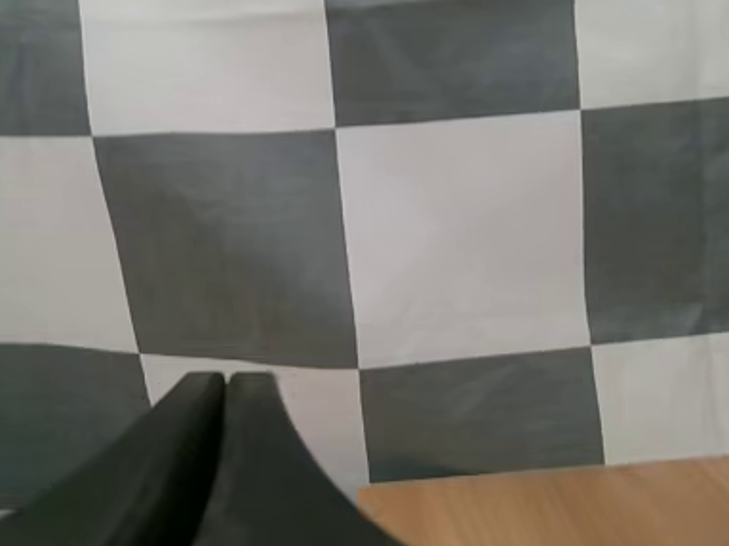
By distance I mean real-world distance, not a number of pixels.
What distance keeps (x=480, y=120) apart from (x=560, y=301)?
5.12 inches

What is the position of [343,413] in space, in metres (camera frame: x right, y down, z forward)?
(-0.015, 0.092, 0.499)

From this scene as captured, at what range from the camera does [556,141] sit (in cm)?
47.8

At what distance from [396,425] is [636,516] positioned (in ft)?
0.496

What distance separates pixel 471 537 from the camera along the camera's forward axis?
1.468ft

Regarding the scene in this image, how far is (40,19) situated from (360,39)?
202 millimetres

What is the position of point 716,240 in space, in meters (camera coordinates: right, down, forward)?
(0.228, -0.022, 0.496)

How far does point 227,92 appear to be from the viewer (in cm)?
45.8

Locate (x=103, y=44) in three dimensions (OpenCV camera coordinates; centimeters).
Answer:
(-16.4, -14.3, 44.5)

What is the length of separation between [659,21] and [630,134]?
0.072 metres

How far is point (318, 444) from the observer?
507 mm

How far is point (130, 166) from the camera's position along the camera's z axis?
461 millimetres

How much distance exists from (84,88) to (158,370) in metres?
0.197

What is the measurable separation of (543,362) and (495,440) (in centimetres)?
6.0

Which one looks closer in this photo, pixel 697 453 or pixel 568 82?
pixel 568 82

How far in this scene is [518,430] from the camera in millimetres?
503

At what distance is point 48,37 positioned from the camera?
0.443 metres

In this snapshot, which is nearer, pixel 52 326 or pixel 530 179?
pixel 530 179

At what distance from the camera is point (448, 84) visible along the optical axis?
46.8cm

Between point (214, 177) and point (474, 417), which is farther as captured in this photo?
point (474, 417)

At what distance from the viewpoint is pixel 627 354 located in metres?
0.506
